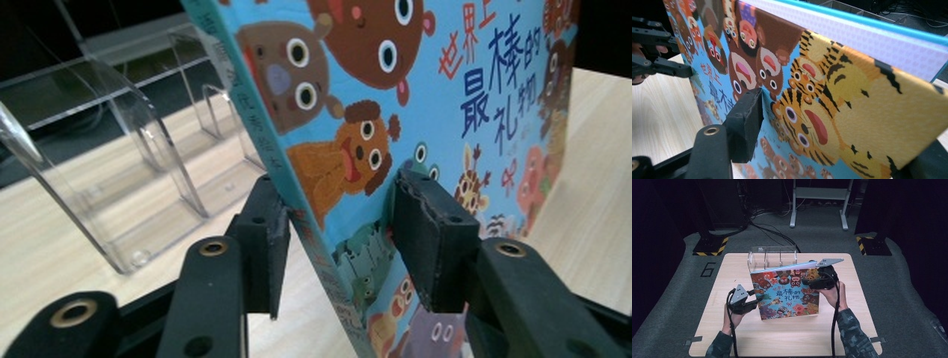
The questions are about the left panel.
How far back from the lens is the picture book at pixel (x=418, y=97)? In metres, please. 0.100
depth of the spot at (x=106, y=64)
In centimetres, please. 25.7
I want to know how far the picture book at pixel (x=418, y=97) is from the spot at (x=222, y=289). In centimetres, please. 7.9
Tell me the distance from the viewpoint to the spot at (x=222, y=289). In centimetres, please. 5.7
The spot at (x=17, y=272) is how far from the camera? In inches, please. 10.8
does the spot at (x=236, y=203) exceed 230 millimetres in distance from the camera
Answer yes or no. yes
